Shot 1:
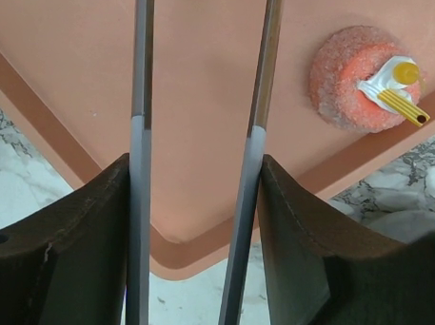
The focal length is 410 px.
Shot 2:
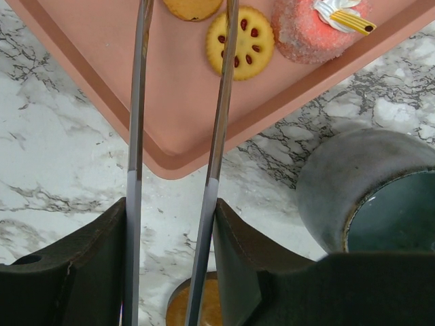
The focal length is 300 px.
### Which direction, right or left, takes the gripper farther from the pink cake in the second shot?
left

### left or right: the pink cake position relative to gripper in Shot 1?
right

